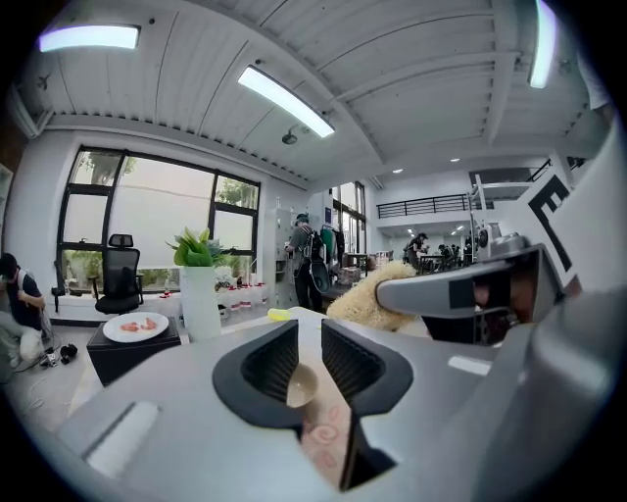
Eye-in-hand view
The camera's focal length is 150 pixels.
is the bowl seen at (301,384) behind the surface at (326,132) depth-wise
nope
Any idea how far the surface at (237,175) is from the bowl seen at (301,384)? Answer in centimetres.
334.5 cm
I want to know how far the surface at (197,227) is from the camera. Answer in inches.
Around 85.3 in.
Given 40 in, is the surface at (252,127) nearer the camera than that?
nope
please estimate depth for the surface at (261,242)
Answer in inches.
The camera is 112.5 in from the surface at (261,242).
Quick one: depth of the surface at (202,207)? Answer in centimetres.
Maybe 221.7 cm.
